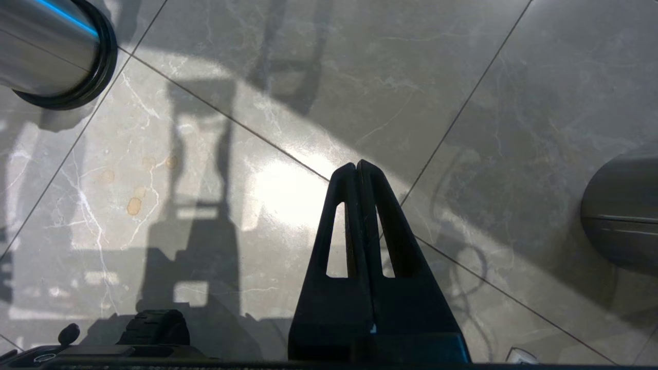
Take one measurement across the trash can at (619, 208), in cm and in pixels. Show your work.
Physical span ≈ 19.2 cm
Opposite edges: (619, 155), (619, 265)
Span in the image = 265 − 155 = 110 px
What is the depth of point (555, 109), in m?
0.597
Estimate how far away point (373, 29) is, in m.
0.617
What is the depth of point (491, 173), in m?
0.598
